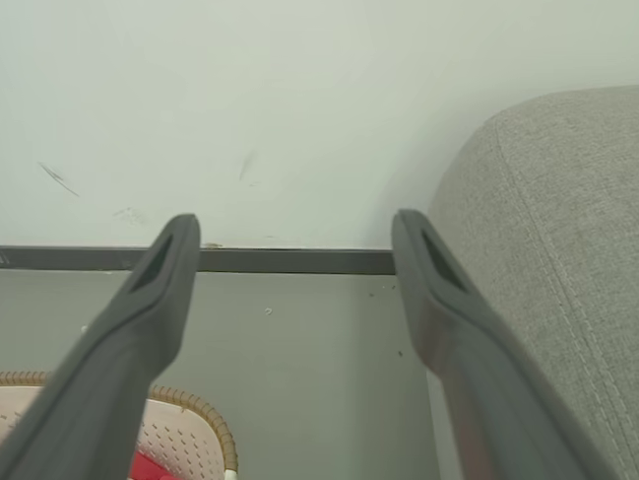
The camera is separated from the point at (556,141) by 32 cm.
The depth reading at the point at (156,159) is 58 cm.
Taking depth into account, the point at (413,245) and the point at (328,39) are 42 cm apart.
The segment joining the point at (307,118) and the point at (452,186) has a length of 20 cm.
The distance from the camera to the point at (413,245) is 10 cm.
